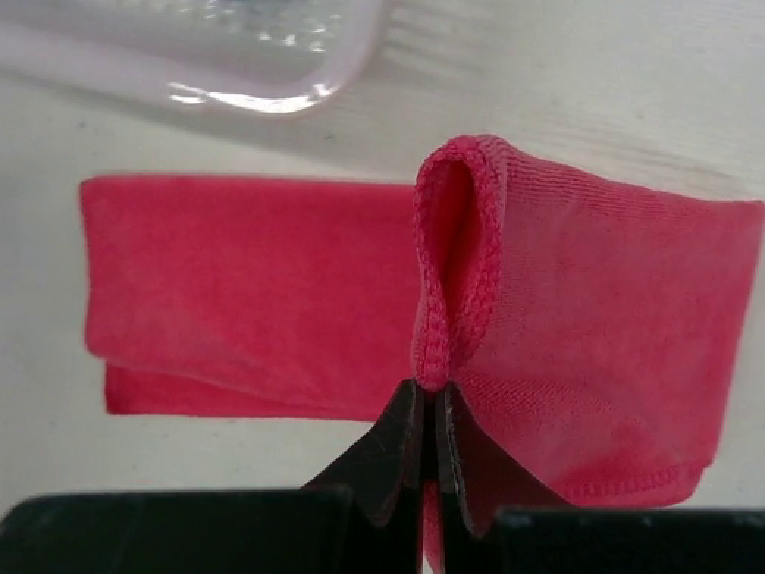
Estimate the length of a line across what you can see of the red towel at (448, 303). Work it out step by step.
Actual size ≈ 37.8 cm
Opposite edges: (87, 232), (732, 359)
Size in the image = √((732 - 87)² + (359 - 232)²) = 657 px
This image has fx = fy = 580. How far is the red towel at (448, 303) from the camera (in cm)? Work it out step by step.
Distance from the camera = focal length · actual size / size in the image = 580 · 37.8 / 657 = 33.4 cm
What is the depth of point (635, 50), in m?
0.292
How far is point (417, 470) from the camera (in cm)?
8.6
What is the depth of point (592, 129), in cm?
30.3
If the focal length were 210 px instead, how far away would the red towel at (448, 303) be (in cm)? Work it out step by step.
Distance from the camera = focal length · actual size / size in the image = 210 · 37.8 / 657 = 12.1 cm
